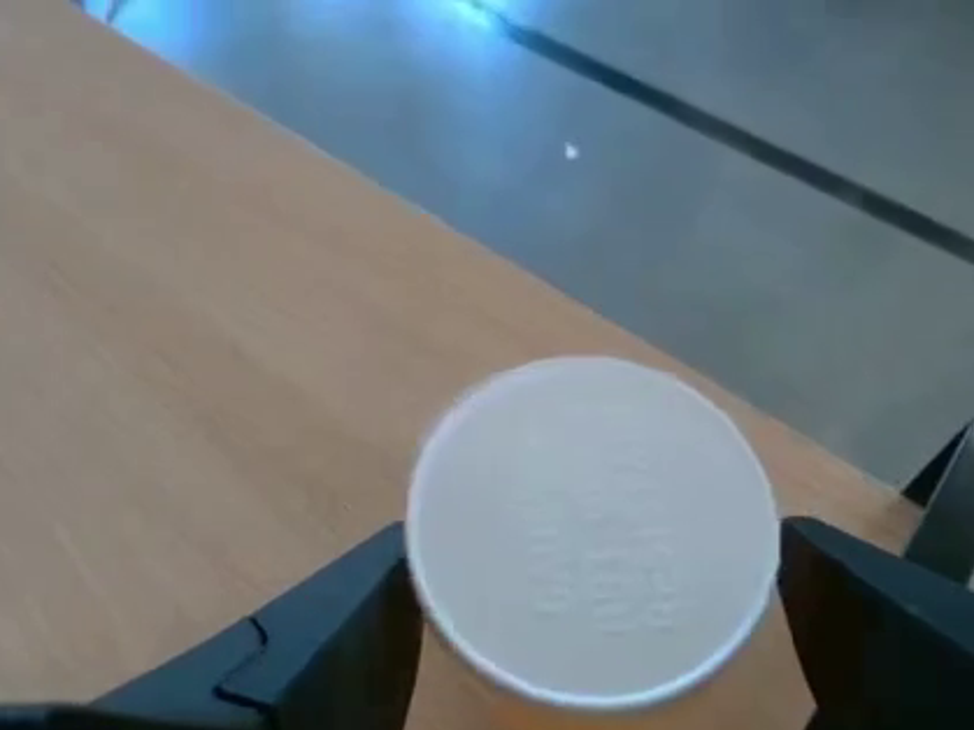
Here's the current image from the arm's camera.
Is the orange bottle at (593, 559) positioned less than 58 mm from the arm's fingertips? yes
